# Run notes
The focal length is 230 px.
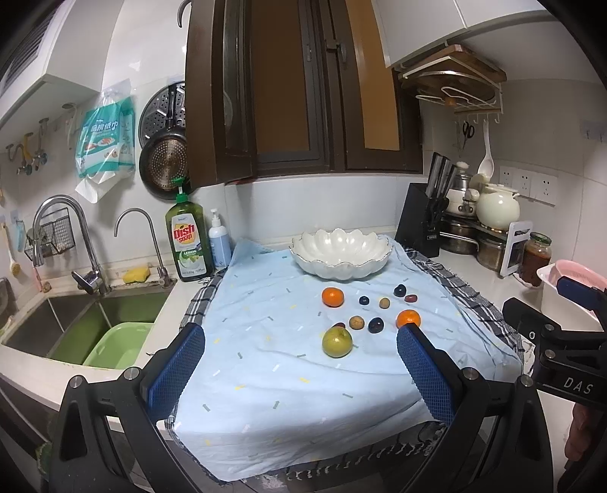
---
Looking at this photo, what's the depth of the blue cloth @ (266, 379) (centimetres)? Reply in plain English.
The blue cloth @ (266, 379) has a depth from the camera of 30.3 cm.
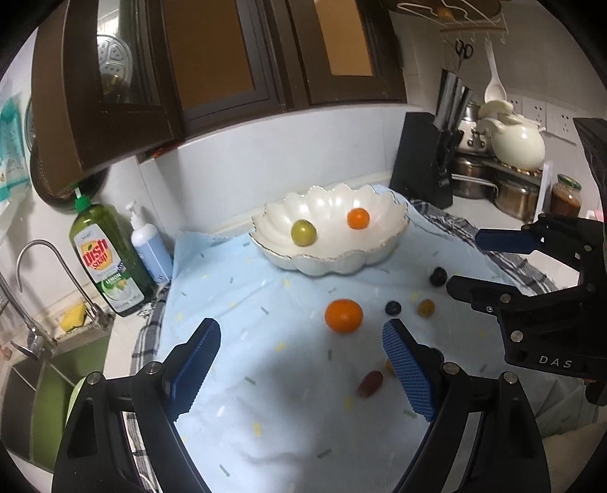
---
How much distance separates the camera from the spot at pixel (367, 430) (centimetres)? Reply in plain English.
Measured from the camera, the spot at pixel (367, 430) is 16.9 cm away.
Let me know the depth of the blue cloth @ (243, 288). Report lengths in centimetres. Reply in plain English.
Relative to the camera, the blue cloth @ (243, 288) sits at a depth of 37.5 cm.
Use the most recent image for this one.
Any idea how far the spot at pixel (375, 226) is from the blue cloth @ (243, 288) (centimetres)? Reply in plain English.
Measured in 3D, the distance from the spot at pixel (375, 226) to the blue cloth @ (243, 288) is 27.3 cm.
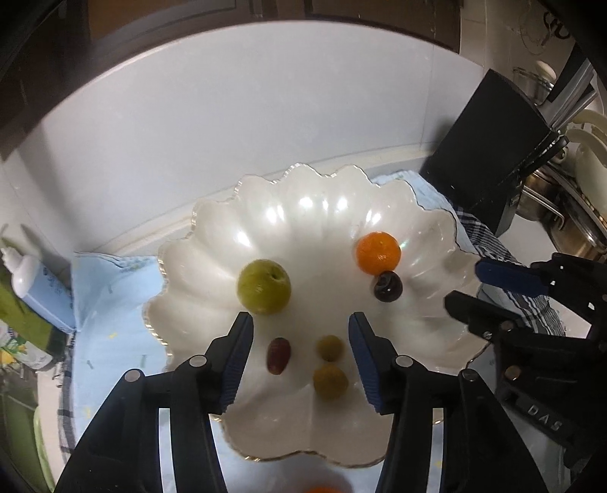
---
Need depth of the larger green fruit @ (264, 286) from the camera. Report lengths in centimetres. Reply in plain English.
In camera coordinates, the larger green fruit @ (264, 286) has a depth of 18.4 cm.
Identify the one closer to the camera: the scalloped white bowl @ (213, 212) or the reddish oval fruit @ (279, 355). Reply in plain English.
Between the scalloped white bowl @ (213, 212) and the reddish oval fruit @ (279, 355), the one that comes first in depth is the reddish oval fruit.
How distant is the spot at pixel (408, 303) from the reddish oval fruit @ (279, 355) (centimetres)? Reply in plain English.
The Euclidean distance from the reddish oval fruit @ (279, 355) to the spot at pixel (408, 303) measures 12.9 cm.
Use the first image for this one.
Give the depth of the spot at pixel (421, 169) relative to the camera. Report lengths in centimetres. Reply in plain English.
The spot at pixel (421, 169) sits 83.0 cm from the camera.
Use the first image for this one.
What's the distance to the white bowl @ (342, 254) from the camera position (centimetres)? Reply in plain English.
The white bowl @ (342, 254) appears at a camera distance of 71.5 cm.
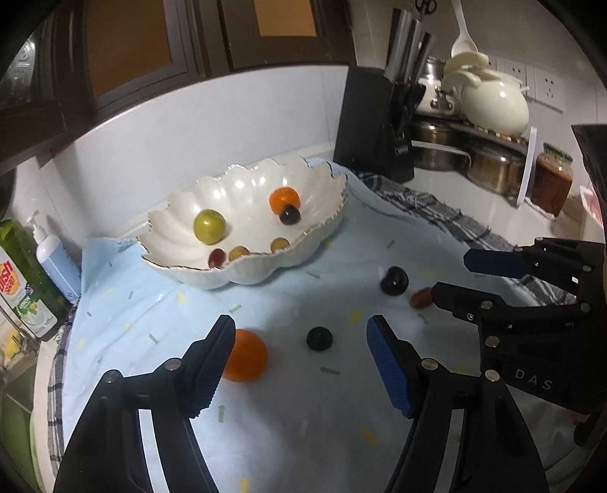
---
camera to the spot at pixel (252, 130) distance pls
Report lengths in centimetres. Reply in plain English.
From where the picture was taken, the spot at pixel (252, 130) is about 39.2 cm away.
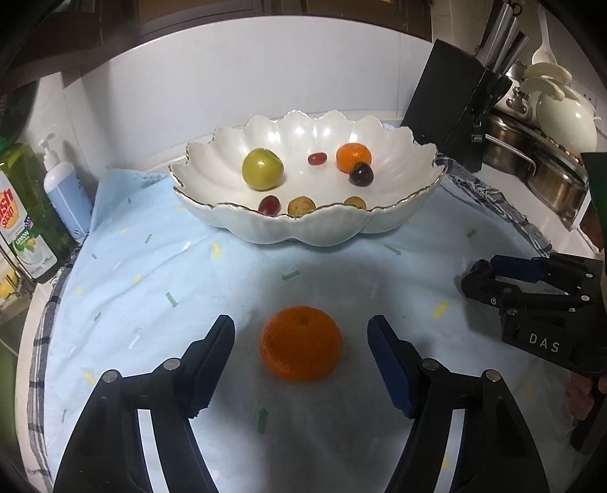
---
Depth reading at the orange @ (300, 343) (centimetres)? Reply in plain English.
The camera sees the orange @ (300, 343) at a depth of 11.2 cm.
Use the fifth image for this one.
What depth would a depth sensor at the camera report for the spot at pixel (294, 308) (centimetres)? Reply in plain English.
The spot at pixel (294, 308) sits 13.1 cm from the camera.
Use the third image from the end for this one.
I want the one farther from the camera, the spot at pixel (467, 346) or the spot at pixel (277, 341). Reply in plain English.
Ranking the spot at pixel (467, 346) and the spot at pixel (277, 341) by depth, the farther comes out as the spot at pixel (277, 341).
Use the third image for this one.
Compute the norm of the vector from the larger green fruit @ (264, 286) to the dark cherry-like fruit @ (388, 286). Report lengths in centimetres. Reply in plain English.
Between the larger green fruit @ (264, 286) and the dark cherry-like fruit @ (388, 286), the distance is 10.8 cm.
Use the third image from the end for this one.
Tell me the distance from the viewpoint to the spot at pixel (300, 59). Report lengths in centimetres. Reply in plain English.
By my estimate, the spot at pixel (300, 59) is 17.8 cm from the camera.
